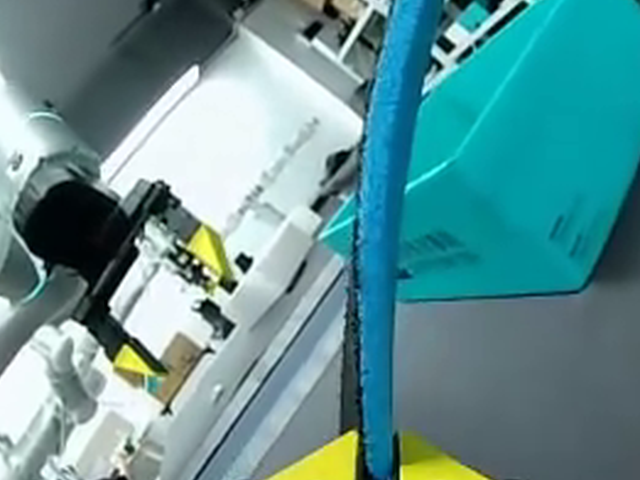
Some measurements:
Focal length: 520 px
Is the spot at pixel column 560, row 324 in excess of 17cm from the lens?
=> yes
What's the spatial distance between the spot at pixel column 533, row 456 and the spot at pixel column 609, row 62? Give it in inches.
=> 12.9in
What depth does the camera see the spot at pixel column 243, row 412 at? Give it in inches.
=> 45.4in
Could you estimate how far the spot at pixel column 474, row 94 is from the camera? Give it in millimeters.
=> 690mm
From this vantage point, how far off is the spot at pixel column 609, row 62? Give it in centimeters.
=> 37.4cm
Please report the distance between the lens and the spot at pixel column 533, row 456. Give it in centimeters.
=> 27.2cm
